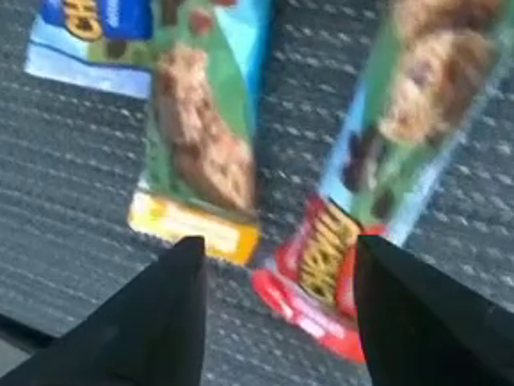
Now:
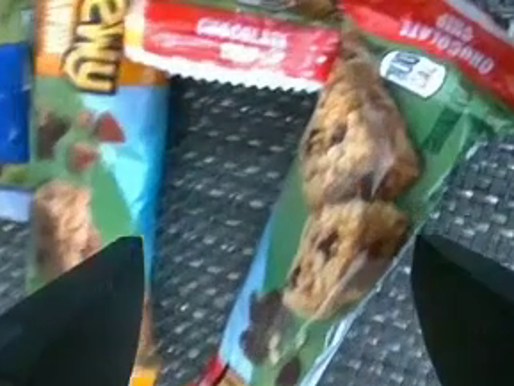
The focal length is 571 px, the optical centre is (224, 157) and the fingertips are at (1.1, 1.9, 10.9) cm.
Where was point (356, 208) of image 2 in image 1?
[447, 41]
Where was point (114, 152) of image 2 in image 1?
[228, 16]
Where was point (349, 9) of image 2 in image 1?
out of view
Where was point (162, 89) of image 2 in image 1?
out of view
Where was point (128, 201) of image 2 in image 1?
[239, 63]
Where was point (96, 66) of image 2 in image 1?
out of view
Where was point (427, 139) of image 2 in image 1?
out of view
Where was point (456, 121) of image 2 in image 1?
out of view
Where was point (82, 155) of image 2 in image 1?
[201, 19]
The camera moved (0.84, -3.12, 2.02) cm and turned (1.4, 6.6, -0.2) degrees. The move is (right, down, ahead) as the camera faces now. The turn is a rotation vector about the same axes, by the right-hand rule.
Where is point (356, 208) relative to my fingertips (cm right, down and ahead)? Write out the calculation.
Match in image 1: (447, 41)
Lens distortion: small
Corrected for the turn = (447, 41) rotated by (-1.4, -6.6, 0.2) degrees = (374, 60)
Shift in y = 60 - 208 = -148 px
Pixels from centre = 60 - 157 = -97 px
Depth = (focal length * move down - pixels from centre * move ahead) / shift = (571 * (-3.12) - (-97) * 2.02) / (-148) = (-1781.52 - (-195.94)) / (-148) = -1585.58 / (-148) = 10.7 cm
Right of the camera = (x - centre x) * depth / focal length = (356 - 224) * 10.7 / 571 = 2.5 cm
Down from the camera = (y - centre y) * depth / focal length = (208 - 157) * 10.7 / 571 = 1.0 cm
Offset = (right, down, depth) - fingertips = (2.5, 1.0, 10.7) - (1.1, 1.9, 10.9) = (1.4, -0.9, -0.2) cm
Between the fingers? yes
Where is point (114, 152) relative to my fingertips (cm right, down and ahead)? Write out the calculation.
Match in image 1: (228, 16)
Lens distortion: small
Corrected for the turn = (228, 16) rotated by (-1.4, -6.6, 0.2) degrees = (163, 30)
Shift in y = 30 - 152 = -122 px
Pixels from centre = 30 - 157 = -127 px
Depth = (focal length * move down - pixels from centre * move ahead) / shift = (571 * (-3.12) - (-127) * 2.02) / (-122) = (-1781.52 - (-256.54)) / (-122) = -1524.98 / (-122) = 12.5 cm
Right of the camera = (x - centre x) * depth / focal length = (114 - 224) * 12.5 / 571 = -2.4 cm
Down from the camera = (y - centre y) * depth / focal length = (152 - 157) * 12.5 / 571 = -0.1 cm
Offset = (right, down, depth) - fingertips = (-2.4, -0.1, 12.5) - (1.1, 1.9, 10.9) = (-3.5, -2.0, 1.6) cm
Between the fingers? no
